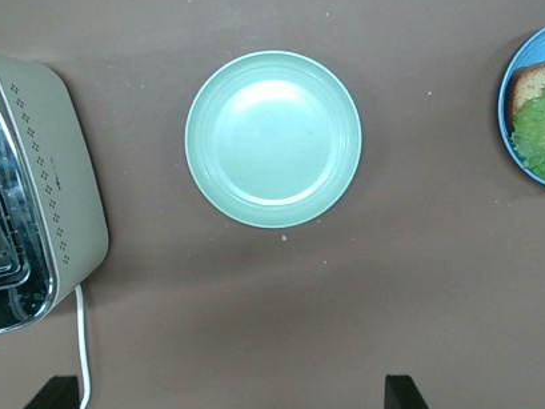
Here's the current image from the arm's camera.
Give the pixel coordinates of a toaster. If something is missing from the image, reply 'missing'. Answer: (55, 185)
What's the spatial distance between the spot at pixel (527, 180) and the spot at pixel (451, 148) in cm? Answer: 10.2 centimeters
